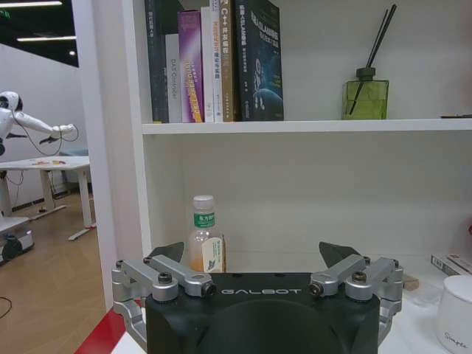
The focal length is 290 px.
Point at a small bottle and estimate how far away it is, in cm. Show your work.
Location: (366, 95)
Endpoints: (343, 92), (387, 94)
Apparent span = √((387 − 343)² + (94 − 92)²) = 44 px
Physical span ≈ 9.6 cm
Distance from the camera = focal length × physical span / apparent span = 290 × 9.6 / 44 = 63.3 cm
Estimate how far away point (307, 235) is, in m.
0.77
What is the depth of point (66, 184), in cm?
492.5
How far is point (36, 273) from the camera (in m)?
2.24
